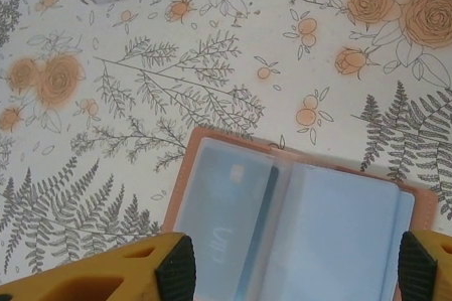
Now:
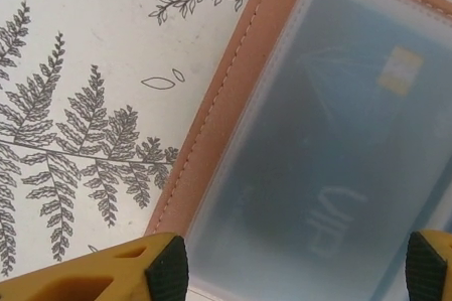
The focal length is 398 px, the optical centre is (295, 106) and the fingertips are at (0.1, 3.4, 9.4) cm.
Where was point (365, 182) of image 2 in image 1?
[230, 223]
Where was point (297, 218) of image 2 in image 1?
[206, 245]
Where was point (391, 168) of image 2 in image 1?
[239, 215]
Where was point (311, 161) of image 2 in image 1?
[208, 217]
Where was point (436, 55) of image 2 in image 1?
[248, 164]
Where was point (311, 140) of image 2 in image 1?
[208, 207]
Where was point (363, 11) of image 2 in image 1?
[219, 152]
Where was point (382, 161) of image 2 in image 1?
[235, 213]
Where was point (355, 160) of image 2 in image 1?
[225, 214]
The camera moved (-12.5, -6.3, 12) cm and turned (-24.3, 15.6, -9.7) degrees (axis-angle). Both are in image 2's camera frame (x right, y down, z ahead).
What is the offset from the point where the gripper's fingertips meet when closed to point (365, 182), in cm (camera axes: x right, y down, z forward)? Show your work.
Match in image 1: (230, 223)
Lens distortion: small
Without the rotation = (230, 223) rotated by (24.3, -15.6, 9.7) degrees = (107, 30)
Disparity in x = 107 - 365 = -258 px
Pixels from centre = 107 - 295 = -188 px
Depth = (focal length · move right - pixels from centre · move ahead) / disparity = (398 · (-12.5) - (-188) · 12) / (-258) = (-4975 - (-2256)) / (-258) = -2719 / (-258) = 10.5 cm
Right of the camera = (x - centre x) · depth / focal length = (365 - 295) · 10.5 / 398 = 1.8 cm
Down from the camera = (y - centre y) · depth / focal length = (182 - 106) · 10.5 / 398 = 2.0 cm
From the fingertips = (right, down, depth) - fingertips = (1.8, 2.0, 10.5) - (0.1, 3.4, 9.4) = (1.7, -1.4, 1.1) cm
Is that point where the fingertips would close? no
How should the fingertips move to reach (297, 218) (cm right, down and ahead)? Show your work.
Match in image 1: (206, 245)
Lens distortion: small
Without the rotation = (206, 245) rotated by (24.3, -15.6, 9.7) degrees = (79, 48)
Disparity in x = 79 - 297 = -218 px
Pixels from centre = 79 - 295 = -216 px
Depth = (focal length · move right - pixels from centre · move ahead) / disparity = (398 · (-12.5) - (-216) · 12) / (-218) = (-4975 - (-2592)) / (-218) = -2383 / (-218) = 10.9 cm
Right of the camera = (x - centre x) · depth / focal length = (297 - 295) · 10.9 / 398 = 0.1 cm
Down from the camera = (y - centre y) · depth / focal length = (218 - 106) · 10.9 / 398 = 3.1 cm
From the fingertips = (right, down, depth) - fingertips = (0.1, 3.1, 10.9) - (0.1, 3.4, 9.4) = (0.0, -0.3, 1.5) cm
Is that point where the fingertips would close? no
